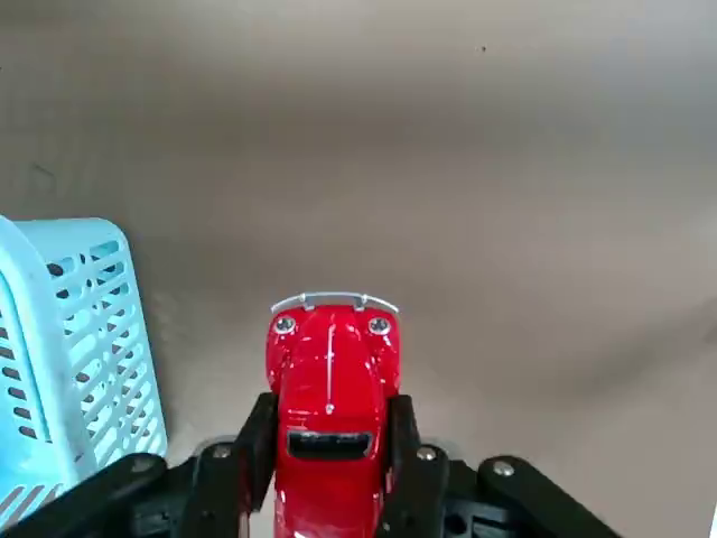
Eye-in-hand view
The glossy red rounded toy car near (331, 448) and the spot at (695, 478): how much farther off is the second one?
A: 0.205 metres B: 0.118 metres C: 0.356 metres
C: 0.356 metres

The spot at (121, 91) and the spot at (513, 353): how much farther off is the second one?
A: 0.051 metres B: 0.072 metres C: 0.103 metres
B: 0.072 metres

The spot at (277, 316) and the spot at (617, 268): how much farther off is the second one?
A: 0.266 metres B: 0.471 metres
A: 0.266 metres

Depth estimate for the spot at (167, 383), please.
A: 0.802 metres B: 0.232 metres C: 0.432 metres
C: 0.432 metres

What is the Euclidean distance between the glossy red rounded toy car near (331, 448) and the spot at (121, 91)?
A: 0.541 metres B: 0.370 metres
B: 0.370 metres

Let me know the depth of the spot at (496, 146).
A: 0.267 metres B: 0.388 metres
B: 0.388 metres

